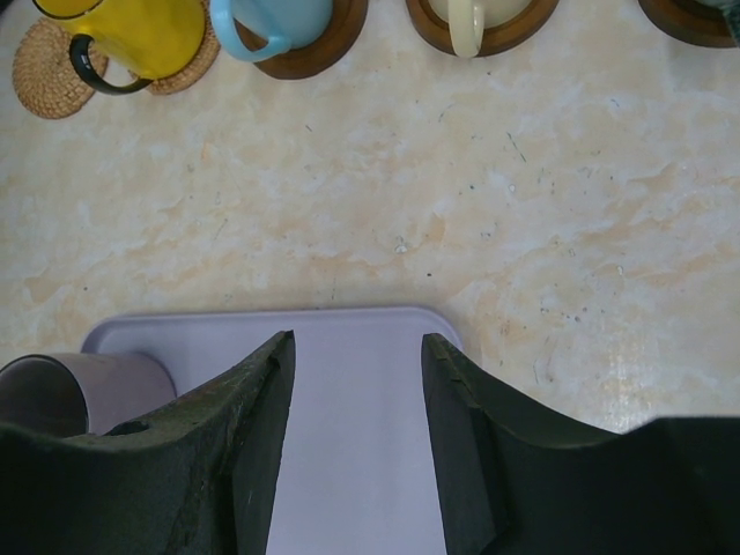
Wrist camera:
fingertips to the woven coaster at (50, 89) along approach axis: 32.0 cm
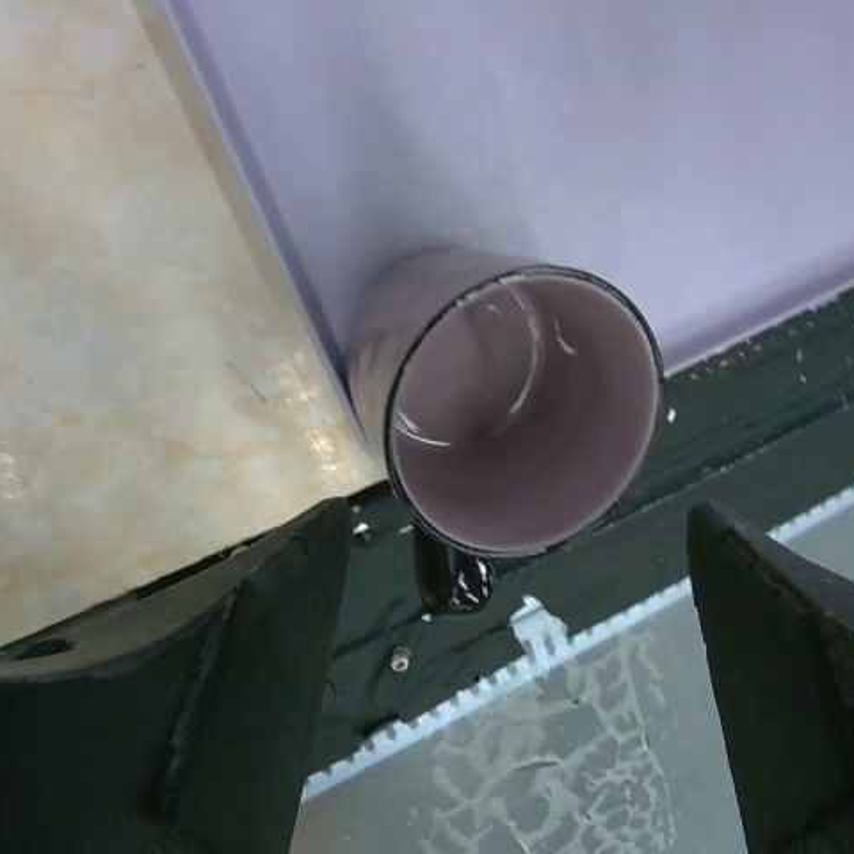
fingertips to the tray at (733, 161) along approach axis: 20.0 cm
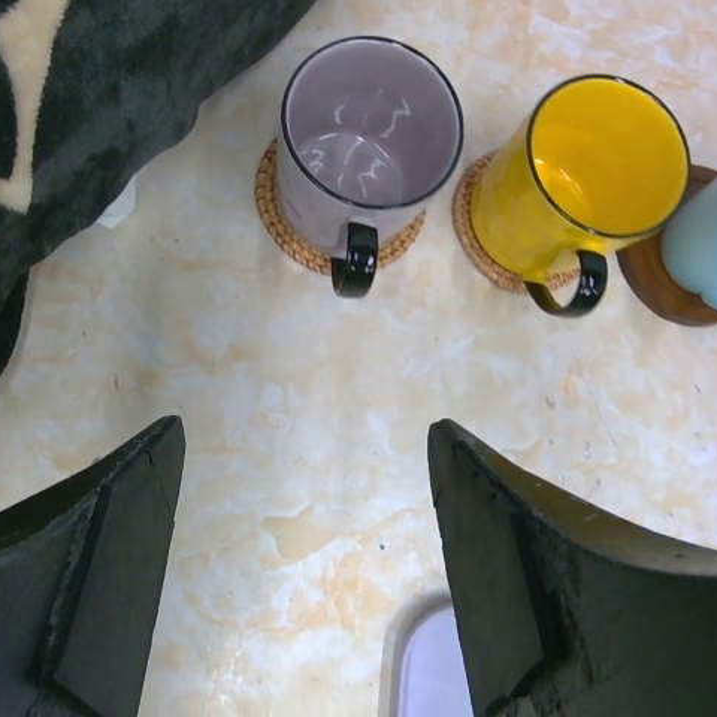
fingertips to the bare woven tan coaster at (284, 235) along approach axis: 20.4 cm
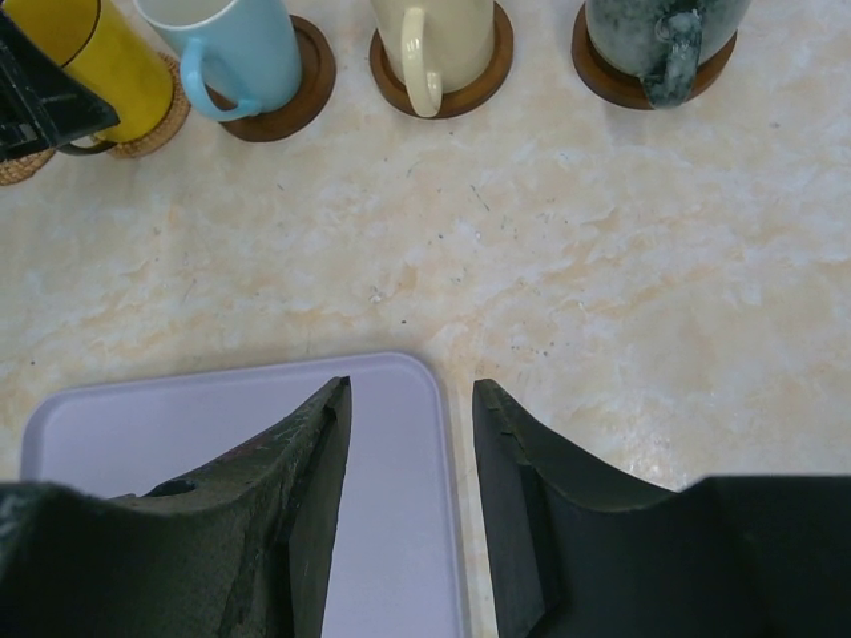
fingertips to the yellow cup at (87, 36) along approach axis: 28.5 cm
